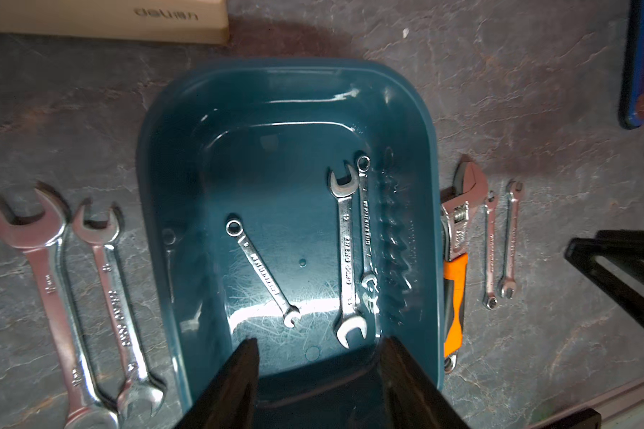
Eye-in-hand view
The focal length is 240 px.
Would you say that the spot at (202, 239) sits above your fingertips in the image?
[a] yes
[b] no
a
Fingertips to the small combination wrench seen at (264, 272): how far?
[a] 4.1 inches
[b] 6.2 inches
a
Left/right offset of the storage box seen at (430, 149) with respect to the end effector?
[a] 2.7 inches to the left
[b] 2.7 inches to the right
b
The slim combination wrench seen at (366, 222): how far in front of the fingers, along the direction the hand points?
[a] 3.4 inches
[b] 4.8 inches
b
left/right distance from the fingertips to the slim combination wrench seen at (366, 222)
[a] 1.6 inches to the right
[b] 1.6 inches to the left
a
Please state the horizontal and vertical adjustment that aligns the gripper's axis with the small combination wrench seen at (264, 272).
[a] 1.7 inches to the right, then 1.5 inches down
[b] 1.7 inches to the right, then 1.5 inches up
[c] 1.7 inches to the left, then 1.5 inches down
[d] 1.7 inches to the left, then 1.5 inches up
c
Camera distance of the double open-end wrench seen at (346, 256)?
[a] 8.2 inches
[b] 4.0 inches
a
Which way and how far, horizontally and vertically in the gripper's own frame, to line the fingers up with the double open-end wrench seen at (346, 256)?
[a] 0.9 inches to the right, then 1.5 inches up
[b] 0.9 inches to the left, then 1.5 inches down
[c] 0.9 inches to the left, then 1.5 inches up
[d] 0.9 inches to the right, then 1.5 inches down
d
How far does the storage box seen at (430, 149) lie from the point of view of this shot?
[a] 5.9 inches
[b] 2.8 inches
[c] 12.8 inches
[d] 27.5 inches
a
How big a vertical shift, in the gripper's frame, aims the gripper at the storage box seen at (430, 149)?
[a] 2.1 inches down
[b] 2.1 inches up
b
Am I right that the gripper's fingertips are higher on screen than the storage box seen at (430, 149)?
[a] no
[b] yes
a
